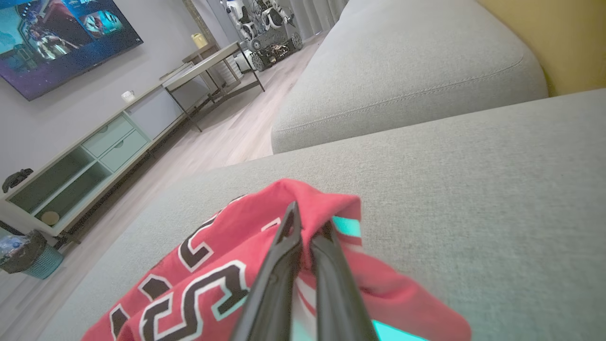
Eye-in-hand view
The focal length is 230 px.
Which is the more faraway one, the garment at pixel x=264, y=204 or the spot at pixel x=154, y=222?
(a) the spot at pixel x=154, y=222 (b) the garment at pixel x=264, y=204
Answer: (a) the spot at pixel x=154, y=222
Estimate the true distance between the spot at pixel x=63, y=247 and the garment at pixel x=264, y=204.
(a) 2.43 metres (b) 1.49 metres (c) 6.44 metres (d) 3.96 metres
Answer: (a) 2.43 metres
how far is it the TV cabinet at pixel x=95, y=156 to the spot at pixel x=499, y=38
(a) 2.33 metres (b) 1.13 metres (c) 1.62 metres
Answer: (a) 2.33 metres
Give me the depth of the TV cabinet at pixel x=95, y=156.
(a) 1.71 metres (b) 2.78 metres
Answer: (a) 1.71 metres
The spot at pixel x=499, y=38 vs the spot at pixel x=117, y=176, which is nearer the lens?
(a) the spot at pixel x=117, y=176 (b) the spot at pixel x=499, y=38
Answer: (b) the spot at pixel x=499, y=38
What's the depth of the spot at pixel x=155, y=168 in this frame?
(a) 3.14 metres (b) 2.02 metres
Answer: (b) 2.02 metres
